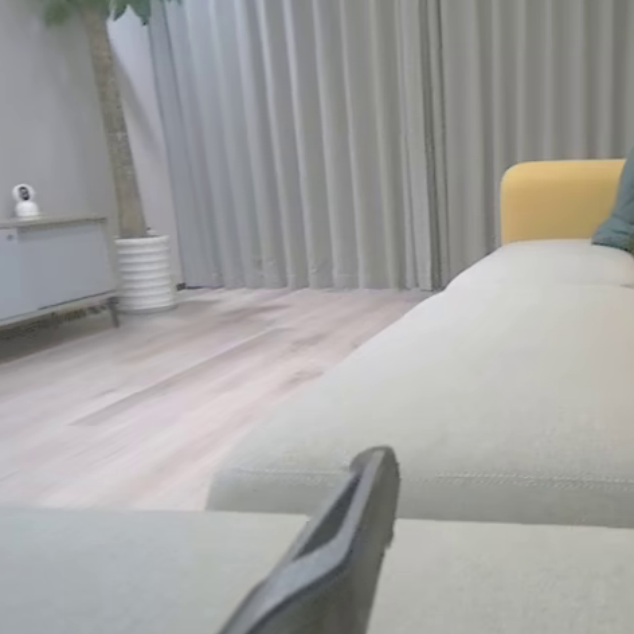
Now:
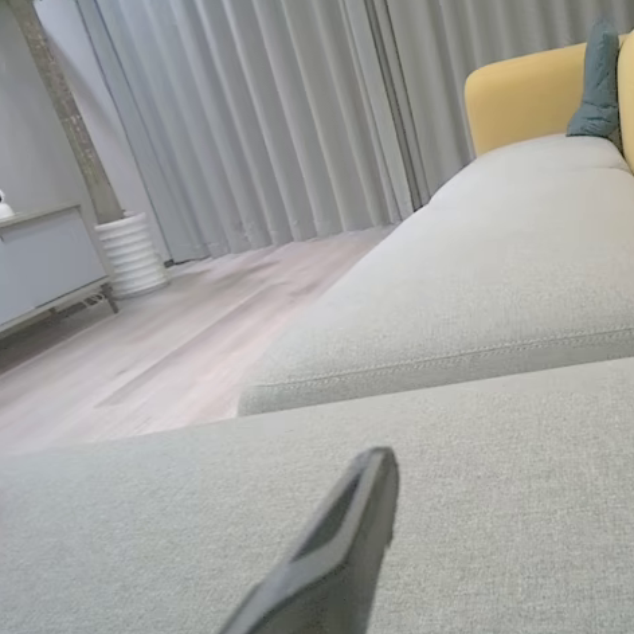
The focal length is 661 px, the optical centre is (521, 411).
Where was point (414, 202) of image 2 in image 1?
[433, 274]
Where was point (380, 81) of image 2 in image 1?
[423, 155]
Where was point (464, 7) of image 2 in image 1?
[515, 103]
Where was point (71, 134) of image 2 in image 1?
[114, 149]
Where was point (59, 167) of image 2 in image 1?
[95, 176]
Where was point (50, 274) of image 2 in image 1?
[59, 279]
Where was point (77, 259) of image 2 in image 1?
[89, 270]
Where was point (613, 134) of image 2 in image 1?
out of view
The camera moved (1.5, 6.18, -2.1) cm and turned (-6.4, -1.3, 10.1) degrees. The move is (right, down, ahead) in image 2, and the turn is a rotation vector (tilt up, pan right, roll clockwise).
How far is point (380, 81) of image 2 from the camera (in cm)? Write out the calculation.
Match in image 1: (423, 155)
Lens distortion: small
Without the rotation = (423, 155) rotated by (6.4, 1.3, -10.1) degrees = (382, 89)
Disparity in y = 89 - 81 = 8 px, too small to triangulate
Estimated depth: about 357.8 cm
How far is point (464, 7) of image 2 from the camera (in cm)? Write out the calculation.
Match in image 1: (515, 103)
Lens distortion: small
Without the rotation = (515, 103) rotated by (6.4, 1.3, -10.1) degrees = (466, 13)
Disparity in y = 13 - 7 = 6 px, too small to triangulate
Estimated depth: about 345.0 cm
